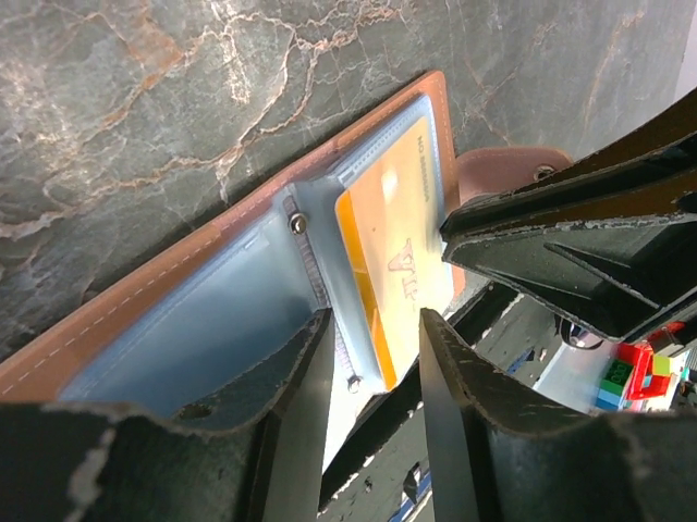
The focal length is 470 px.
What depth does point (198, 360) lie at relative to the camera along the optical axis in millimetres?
118

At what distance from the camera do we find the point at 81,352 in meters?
0.097

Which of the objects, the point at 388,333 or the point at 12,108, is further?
the point at 388,333

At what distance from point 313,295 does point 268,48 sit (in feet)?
0.226

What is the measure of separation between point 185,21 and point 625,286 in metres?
0.160

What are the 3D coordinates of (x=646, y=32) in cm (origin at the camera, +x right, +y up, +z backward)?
(24.1, 18.6, -36.3)

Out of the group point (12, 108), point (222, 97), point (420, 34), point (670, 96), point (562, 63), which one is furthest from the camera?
point (670, 96)

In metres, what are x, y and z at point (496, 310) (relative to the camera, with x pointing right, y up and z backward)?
(0.091, -0.030, -0.284)

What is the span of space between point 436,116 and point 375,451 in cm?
14.5

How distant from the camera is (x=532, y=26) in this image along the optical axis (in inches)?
8.35

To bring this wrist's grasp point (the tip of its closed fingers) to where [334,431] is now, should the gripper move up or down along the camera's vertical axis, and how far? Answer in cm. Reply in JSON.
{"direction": "down", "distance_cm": 4.2}

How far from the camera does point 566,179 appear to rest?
0.539 ft

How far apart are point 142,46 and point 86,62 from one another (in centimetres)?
1.1

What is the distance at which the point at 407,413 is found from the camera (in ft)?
0.742

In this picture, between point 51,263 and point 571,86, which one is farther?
point 571,86

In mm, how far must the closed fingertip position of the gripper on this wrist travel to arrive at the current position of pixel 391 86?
75

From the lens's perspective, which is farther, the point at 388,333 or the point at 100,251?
the point at 388,333

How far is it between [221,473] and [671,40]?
0.568 m

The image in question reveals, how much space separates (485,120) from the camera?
0.202 meters

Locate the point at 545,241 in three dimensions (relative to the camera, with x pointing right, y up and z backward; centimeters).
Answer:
(7.0, 0.7, -16.3)

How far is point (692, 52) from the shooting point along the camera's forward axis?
528 mm

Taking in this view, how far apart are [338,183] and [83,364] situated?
7.1 cm

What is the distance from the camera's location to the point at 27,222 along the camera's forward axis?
0.088m

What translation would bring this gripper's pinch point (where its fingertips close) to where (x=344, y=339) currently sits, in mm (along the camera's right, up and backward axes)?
(-10, -8, -11)

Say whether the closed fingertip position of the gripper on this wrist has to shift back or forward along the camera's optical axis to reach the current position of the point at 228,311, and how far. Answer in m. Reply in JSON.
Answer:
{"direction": "back", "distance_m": 0.027}

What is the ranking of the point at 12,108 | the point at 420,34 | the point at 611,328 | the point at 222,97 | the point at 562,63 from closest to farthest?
the point at 12,108 < the point at 222,97 < the point at 420,34 < the point at 611,328 < the point at 562,63

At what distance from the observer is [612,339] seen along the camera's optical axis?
0.178 metres
